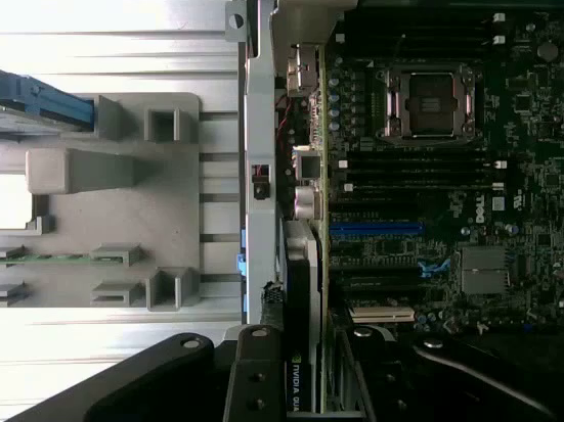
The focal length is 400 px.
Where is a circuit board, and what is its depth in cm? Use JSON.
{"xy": [448, 155], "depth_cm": 38.1}
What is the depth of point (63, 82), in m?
0.390
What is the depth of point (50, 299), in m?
0.388
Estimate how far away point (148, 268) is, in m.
0.390
